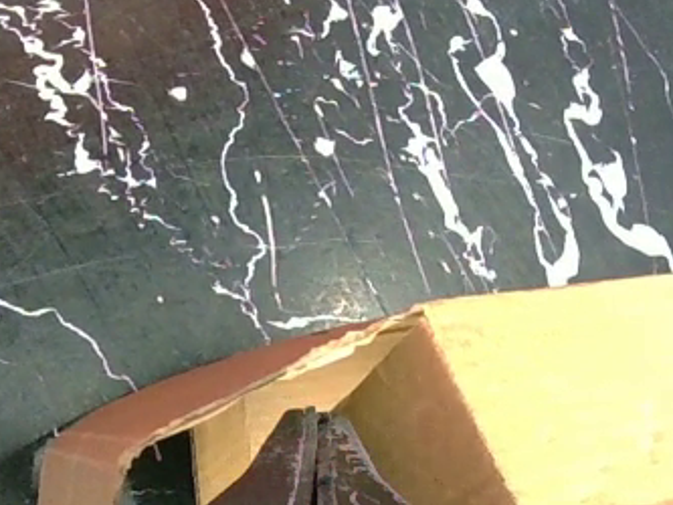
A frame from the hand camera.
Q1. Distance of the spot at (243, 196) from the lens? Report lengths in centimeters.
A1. 24.1 cm

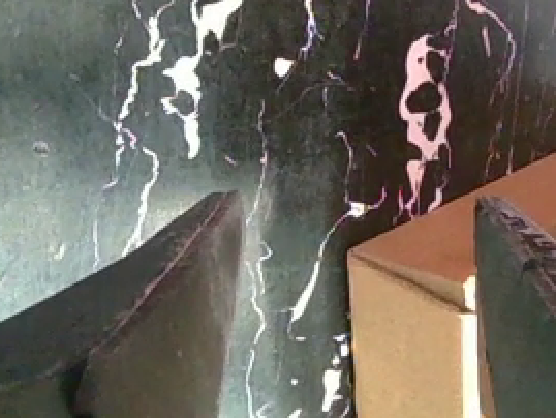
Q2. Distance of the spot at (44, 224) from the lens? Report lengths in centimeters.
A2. 19.4 cm

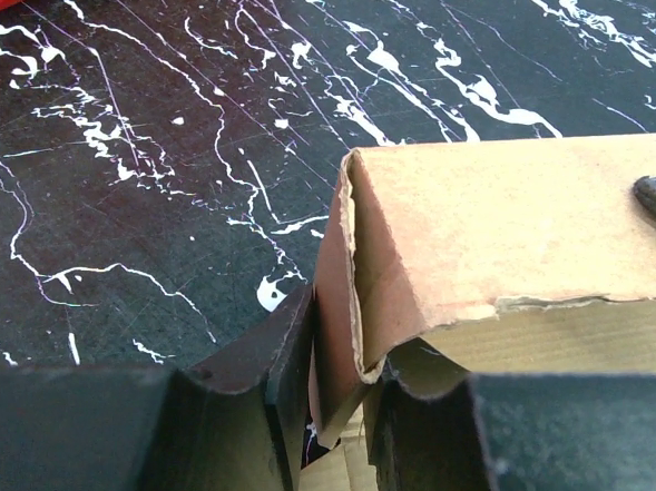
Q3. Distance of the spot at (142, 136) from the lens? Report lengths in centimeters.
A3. 20.0 cm

